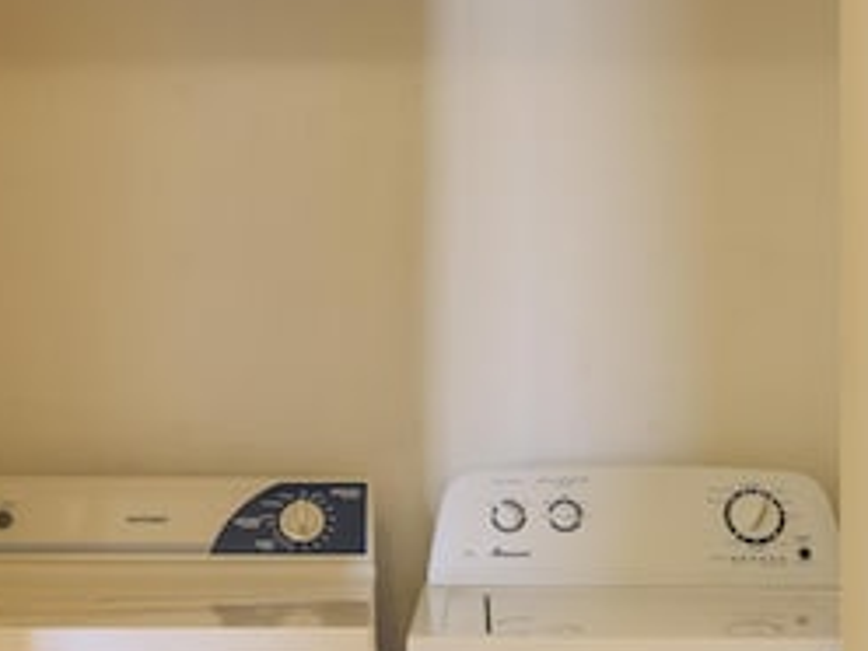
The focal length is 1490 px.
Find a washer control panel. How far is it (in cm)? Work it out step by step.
Position in the image: (635, 526)
Edge pixels: (439, 526), (834, 526)
Size in the image = 834 − 439 = 395 px
Actual size ≈ 60.5 cm
Distance = focal length × actual size ÷ size in the image = 1490 × 60.5 ÷ 395 = 228.2 cm
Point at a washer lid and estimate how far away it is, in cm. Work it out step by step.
Position in the image: (628, 628)
Edge pixels: (411, 628), (841, 628)
Size in the image = 841 − 411 = 430 px
Actual size ≈ 54.9 cm
Distance = focal length × actual size ÷ size in the image = 1490 × 54.9 ÷ 430 = 190.2 cm
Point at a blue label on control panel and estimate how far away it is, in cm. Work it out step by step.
Position in the image: (299, 519)
Edge pixels: (222, 530), (365, 512)
Size in the image = √((365 − 222)² + (530 − 512)²) = 144 px
Actual size ≈ 22.4 cm
Distance = focal length × actual size ÷ size in the image = 1490 × 22.4 ÷ 144 = 231.8 cm
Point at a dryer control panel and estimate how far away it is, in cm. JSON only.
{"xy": [155, 519], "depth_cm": 229.2}
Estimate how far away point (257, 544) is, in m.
2.283
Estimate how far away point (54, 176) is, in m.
2.415
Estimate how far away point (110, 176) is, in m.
2.420
